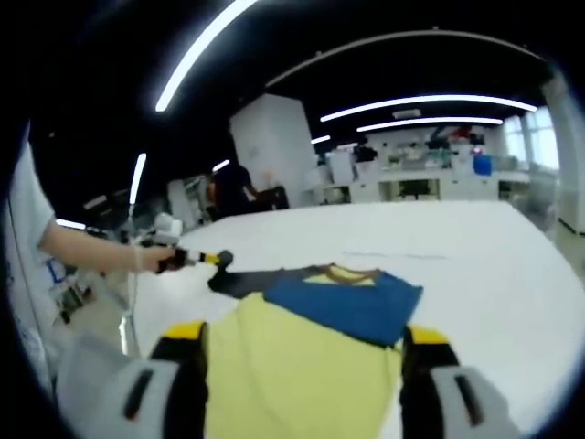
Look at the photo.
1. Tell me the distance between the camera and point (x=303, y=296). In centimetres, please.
about 38.3 cm
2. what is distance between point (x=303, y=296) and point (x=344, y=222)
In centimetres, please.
about 50.3 cm
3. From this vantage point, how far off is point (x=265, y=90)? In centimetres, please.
about 249.0 cm
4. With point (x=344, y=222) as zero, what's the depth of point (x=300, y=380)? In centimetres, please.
about -61.7 cm
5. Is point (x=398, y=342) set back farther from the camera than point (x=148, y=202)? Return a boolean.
false
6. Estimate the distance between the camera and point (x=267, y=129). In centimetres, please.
about 273.3 cm
